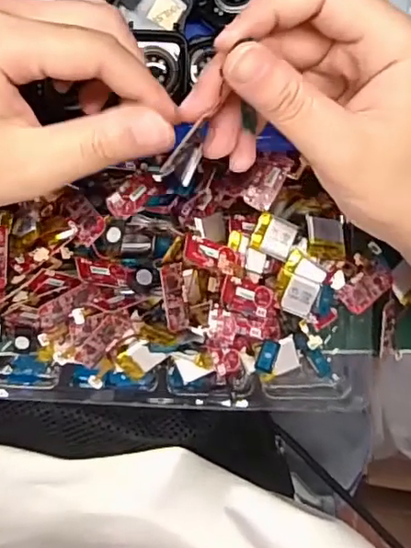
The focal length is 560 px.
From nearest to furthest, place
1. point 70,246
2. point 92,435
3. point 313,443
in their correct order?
point 70,246 → point 92,435 → point 313,443

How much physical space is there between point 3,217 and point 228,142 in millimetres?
122

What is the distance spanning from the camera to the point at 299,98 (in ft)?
0.618

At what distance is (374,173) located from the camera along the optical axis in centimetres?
20.6

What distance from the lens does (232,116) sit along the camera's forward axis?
0.214m

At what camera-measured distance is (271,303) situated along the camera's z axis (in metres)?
0.279

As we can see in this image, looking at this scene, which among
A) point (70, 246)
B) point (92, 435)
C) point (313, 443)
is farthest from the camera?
point (313, 443)

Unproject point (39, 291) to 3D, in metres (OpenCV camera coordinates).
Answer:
(-0.076, 0.006, 0.255)

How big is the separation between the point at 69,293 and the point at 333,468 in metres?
0.354

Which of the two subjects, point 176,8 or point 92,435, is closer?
point 176,8

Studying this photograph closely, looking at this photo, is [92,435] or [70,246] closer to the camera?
[70,246]

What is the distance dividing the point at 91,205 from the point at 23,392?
0.101 m

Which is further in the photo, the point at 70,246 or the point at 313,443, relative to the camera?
the point at 313,443

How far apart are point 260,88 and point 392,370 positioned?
0.702m

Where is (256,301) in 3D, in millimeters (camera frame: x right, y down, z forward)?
(22, 9, 275)

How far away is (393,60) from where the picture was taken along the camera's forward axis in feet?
0.635

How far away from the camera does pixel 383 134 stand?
0.200 meters

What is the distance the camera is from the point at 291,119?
0.192m

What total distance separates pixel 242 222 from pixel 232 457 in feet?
0.725

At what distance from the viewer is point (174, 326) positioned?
265 mm

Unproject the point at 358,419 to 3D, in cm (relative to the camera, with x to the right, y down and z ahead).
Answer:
(12.5, 11.4, 53.3)

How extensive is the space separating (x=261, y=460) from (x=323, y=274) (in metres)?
0.208

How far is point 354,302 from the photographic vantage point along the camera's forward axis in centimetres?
29.9
